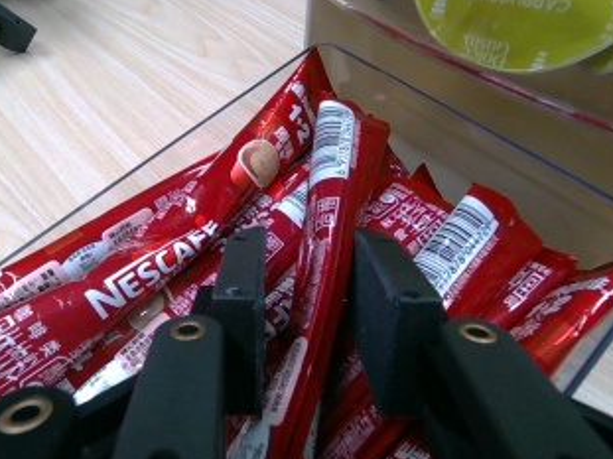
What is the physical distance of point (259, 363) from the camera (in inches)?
2.82

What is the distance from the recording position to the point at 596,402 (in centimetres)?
17.0

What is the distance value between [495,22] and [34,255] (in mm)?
129

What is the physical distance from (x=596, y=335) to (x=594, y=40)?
2.51 inches

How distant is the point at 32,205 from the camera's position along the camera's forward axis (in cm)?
20.4

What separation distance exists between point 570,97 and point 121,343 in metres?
0.12

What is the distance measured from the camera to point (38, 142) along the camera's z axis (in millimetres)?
232

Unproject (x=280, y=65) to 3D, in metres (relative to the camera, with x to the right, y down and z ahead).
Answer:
(-0.018, -0.109, 0.285)

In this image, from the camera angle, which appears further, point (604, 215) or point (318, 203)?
point (604, 215)

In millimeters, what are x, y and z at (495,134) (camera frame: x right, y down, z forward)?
(54, -28, 130)

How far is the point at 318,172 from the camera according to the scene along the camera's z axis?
0.346 ft

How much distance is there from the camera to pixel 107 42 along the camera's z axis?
29.8 centimetres

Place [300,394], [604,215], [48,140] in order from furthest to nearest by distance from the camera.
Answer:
[48,140] → [604,215] → [300,394]

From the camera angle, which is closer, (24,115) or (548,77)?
(548,77)

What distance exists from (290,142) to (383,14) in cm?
4.5

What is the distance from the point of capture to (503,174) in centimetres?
13.5

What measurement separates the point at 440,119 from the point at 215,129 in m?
0.14

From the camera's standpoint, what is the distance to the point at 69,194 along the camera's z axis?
0.21m

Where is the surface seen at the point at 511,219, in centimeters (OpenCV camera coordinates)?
(5.5, -0.3, 12.1)

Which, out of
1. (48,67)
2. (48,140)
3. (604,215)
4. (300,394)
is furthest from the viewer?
(48,67)

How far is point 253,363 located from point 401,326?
2.5 centimetres

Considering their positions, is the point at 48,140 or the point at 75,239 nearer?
the point at 75,239

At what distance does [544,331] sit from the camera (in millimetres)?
100
